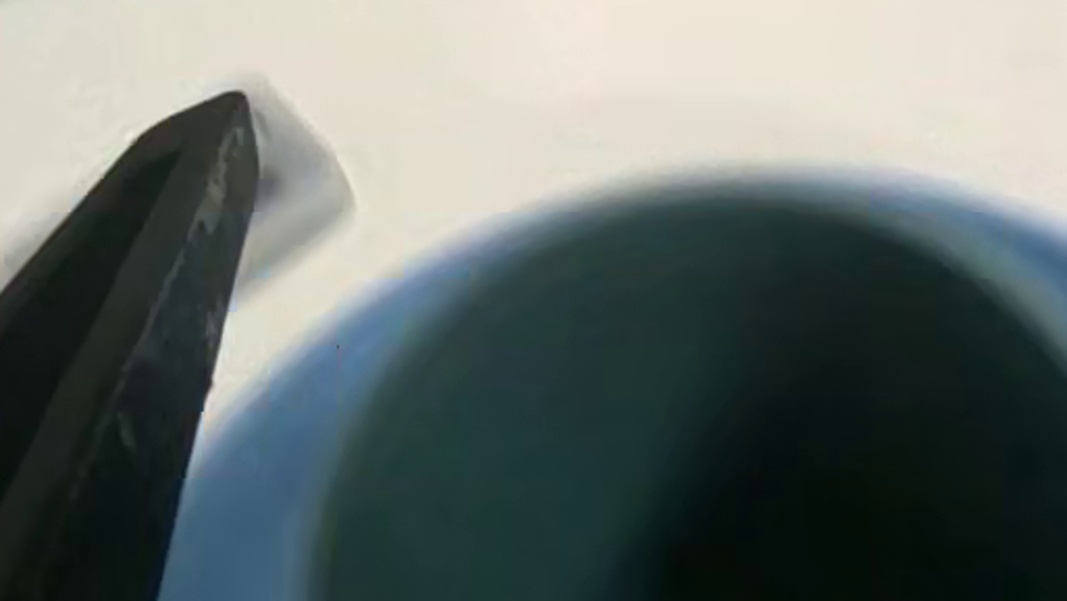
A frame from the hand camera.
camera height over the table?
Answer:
It's 0.222 m up.
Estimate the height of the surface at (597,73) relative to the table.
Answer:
Its height is 0.000 m.
